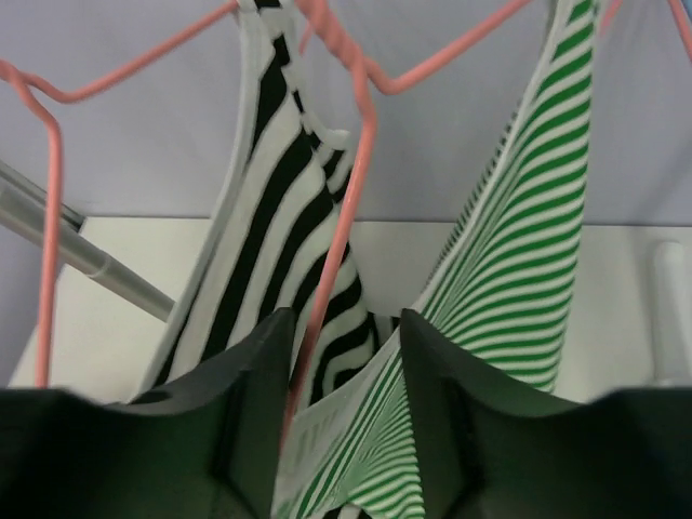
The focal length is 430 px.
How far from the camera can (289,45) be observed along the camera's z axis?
254 millimetres

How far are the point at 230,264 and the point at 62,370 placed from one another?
50.6cm

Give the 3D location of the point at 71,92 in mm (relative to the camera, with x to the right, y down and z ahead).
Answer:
(-292, -180, 438)

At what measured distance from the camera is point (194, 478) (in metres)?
0.060

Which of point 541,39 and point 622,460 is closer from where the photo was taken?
point 622,460

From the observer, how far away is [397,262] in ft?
1.859

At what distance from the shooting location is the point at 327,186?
301 mm

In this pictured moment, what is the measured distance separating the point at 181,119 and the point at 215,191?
141 millimetres

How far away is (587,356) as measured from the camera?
470 millimetres

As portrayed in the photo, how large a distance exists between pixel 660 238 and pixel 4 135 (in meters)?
0.828

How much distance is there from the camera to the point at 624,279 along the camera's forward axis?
0.499 meters

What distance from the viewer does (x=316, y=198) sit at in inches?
11.54

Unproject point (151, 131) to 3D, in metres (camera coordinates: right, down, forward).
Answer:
(-0.229, -0.154, 0.486)

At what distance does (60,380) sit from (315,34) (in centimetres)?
56.2

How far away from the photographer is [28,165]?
0.588 m

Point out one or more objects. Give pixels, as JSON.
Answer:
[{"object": "pink hanger", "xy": [362, 162]}]

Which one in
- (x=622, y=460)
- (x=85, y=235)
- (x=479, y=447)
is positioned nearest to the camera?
(x=622, y=460)

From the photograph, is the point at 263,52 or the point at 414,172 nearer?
the point at 263,52
